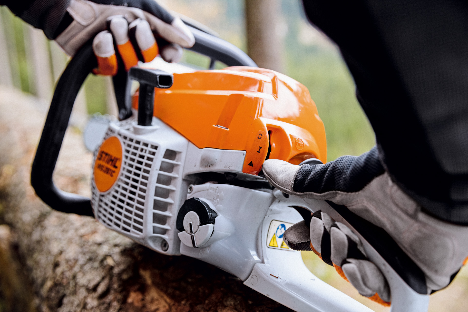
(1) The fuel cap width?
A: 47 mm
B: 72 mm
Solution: A: 47 mm
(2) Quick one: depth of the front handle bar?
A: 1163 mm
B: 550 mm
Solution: B: 550 mm
